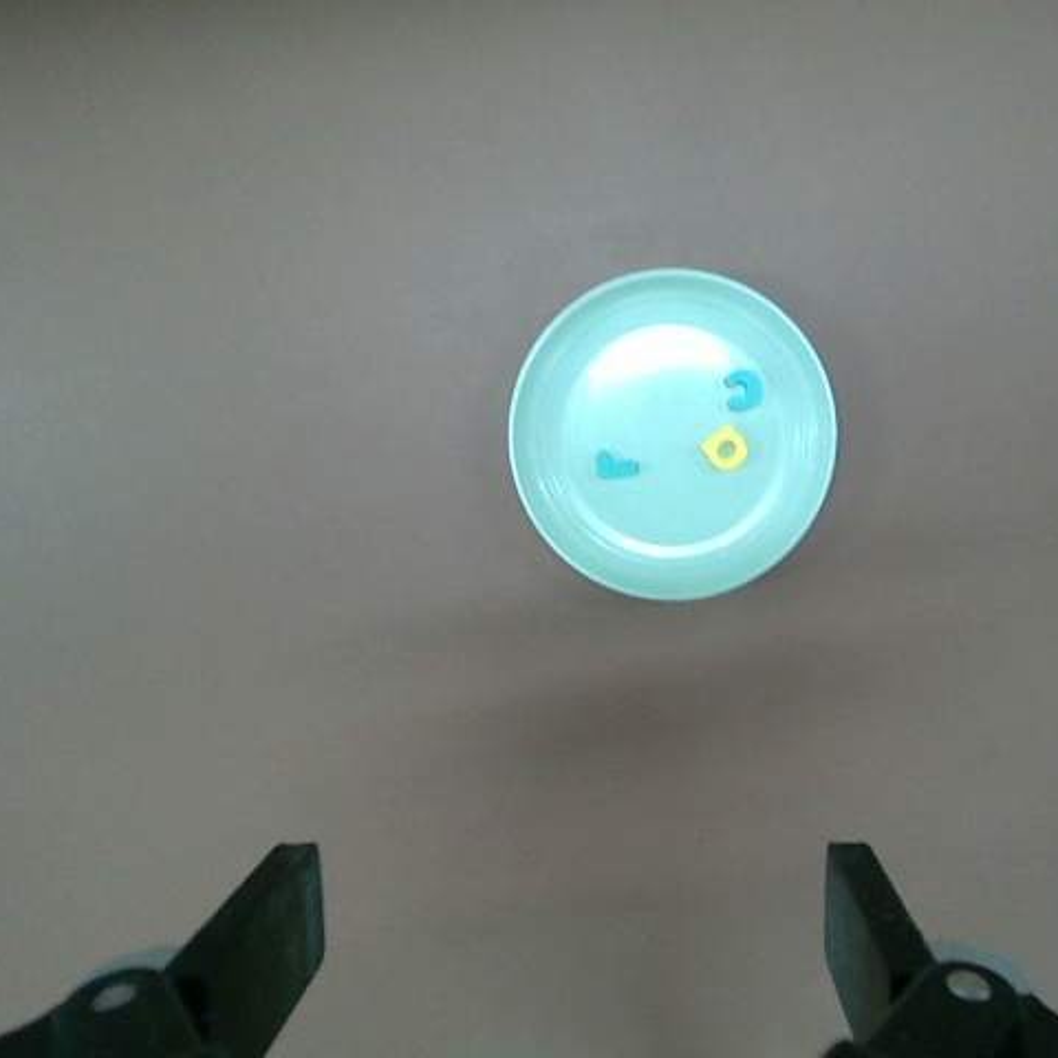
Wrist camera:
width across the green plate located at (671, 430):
19.7 centimeters
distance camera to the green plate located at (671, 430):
53.3 centimeters
